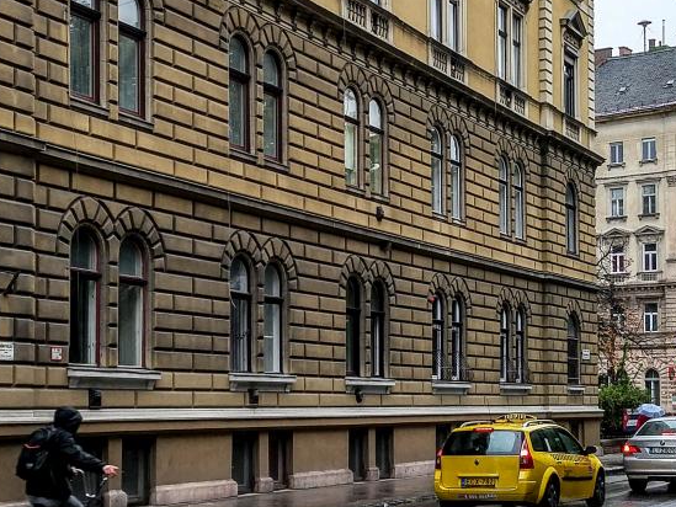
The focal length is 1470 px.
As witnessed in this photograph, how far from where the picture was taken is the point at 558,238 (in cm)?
4444

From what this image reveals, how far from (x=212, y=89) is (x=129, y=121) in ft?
9.48

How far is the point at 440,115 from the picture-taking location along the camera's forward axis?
36.6 meters

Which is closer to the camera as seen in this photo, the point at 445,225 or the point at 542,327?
the point at 445,225

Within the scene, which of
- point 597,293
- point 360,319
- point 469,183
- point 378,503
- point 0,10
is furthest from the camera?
point 597,293

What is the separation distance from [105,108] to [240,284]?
18.3 ft

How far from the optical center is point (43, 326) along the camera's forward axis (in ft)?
71.1

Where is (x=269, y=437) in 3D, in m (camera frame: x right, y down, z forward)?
(-1.32, 3.53, 28.31)

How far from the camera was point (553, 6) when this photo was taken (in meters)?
44.5

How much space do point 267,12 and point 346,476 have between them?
387 inches

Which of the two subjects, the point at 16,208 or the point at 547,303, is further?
the point at 547,303

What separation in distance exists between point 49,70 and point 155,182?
314 cm

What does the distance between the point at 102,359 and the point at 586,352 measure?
2697cm

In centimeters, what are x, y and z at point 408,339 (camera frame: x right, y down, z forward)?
(163, 199, 3435)

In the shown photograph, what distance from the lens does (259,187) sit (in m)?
28.1

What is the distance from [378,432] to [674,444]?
6713 millimetres

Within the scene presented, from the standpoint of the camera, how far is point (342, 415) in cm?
3079

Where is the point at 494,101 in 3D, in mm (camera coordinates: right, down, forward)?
(4228, -4112, 39669)

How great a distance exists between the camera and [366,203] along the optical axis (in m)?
32.6

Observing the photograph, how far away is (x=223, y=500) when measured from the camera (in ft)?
85.1

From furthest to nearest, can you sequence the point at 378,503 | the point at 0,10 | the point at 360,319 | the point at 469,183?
the point at 469,183 > the point at 360,319 > the point at 378,503 > the point at 0,10

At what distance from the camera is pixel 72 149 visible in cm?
2238

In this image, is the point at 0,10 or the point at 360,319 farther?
the point at 360,319
